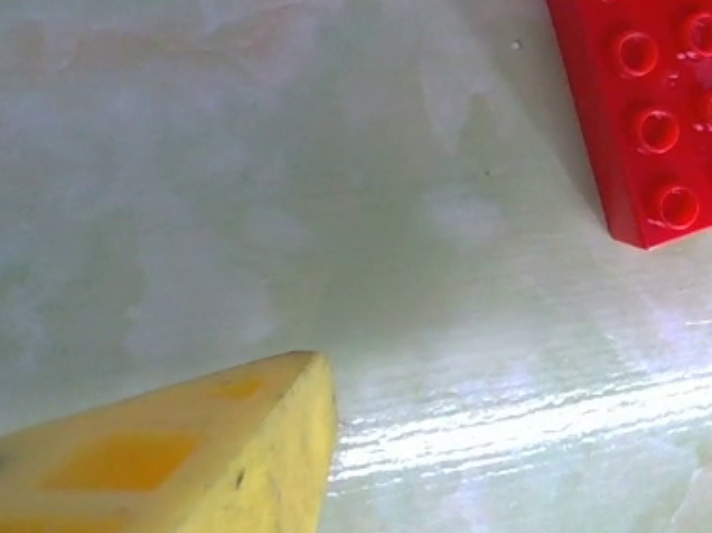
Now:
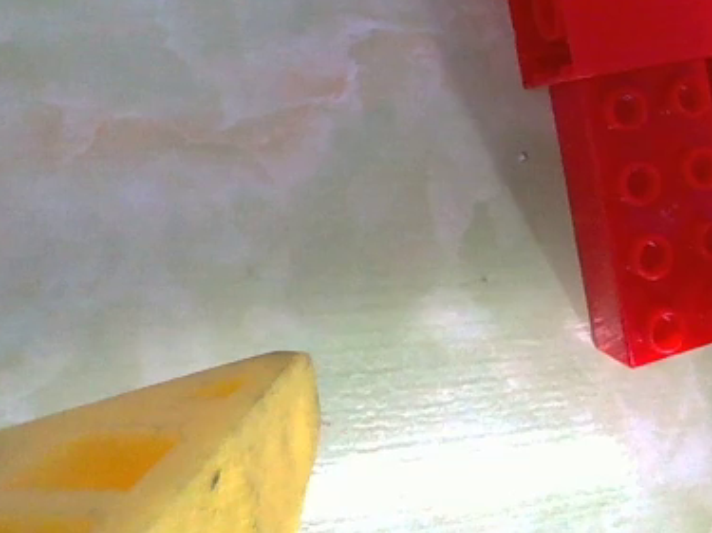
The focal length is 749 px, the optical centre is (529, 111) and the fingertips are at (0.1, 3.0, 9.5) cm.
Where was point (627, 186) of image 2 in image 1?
[622, 57]
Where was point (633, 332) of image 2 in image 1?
[642, 210]
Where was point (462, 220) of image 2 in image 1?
[459, 114]
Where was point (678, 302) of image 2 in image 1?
[689, 176]
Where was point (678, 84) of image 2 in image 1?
out of view
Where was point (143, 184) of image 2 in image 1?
[130, 95]
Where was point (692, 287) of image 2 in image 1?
[702, 159]
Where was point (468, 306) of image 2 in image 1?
[473, 202]
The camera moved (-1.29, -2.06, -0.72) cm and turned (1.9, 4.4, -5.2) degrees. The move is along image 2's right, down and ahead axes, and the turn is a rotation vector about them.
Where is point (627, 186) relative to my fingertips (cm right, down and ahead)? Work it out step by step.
Match in image 1: (622, 57)
Lens distortion: small
With the camera's turn undone = (622, 57) rotated by (-1.9, -4.4, 5.2) degrees = (567, 88)
Parallax in y = 88 - 186 = -98 px
Pixels from centre = 88 - 111 = -23 px
Depth = (focal length * move down - pixels from centre * move ahead) / parallax = (749 * (-2.06) - (-23) * (-0.72)) / (-98) = (-1542.94 - 16.56) / (-98) = -1559.5 / (-98) = 15.9 cm
Right of the camera = (x - centre x) * depth / focal length = (627 - 529) * 15.9 / 749 = 2.1 cm
Down from the camera = (y - centre y) * depth / focal length = (186 - 111) * 15.9 / 749 = 1.6 cm
From the fingertips = (right, down, depth) - fingertips = (2.1, 1.6, 15.9) - (0.1, 3.0, 9.5) = (2.0, -1.4, 6.4) cm
Between the fingers? no
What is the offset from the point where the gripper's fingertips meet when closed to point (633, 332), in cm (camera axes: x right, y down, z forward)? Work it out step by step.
Match in image 1: (642, 210)
Lens distortion: small
With the camera's turn undone = (642, 210) rotated by (-1.9, -4.4, 5.2) degrees = (574, 242)
Parallax in y = 242 - 332 = -90 px
Pixels from centre = 242 - 111 = 131 px
Depth = (focal length * move down - pixels from centre * move ahead) / parallax = (749 * (-2.06) - 131 * (-0.72)) / (-90) = (-1542.94 - (-94.32)) / (-90) = -1448.62 / (-90) = 16.1 cm
Right of the camera = (x - centre x) * depth / focal length = (633 - 529) * 16.1 / 749 = 2.2 cm
Down from the camera = (y - centre y) * depth / focal length = (332 - 111) * 16.1 / 749 = 4.8 cm
From the fingertips = (right, down, depth) - fingertips = (2.2, 4.8, 16.1) - (0.1, 3.0, 9.5) = (2.1, 1.8, 6.6) cm
Between the fingers? no
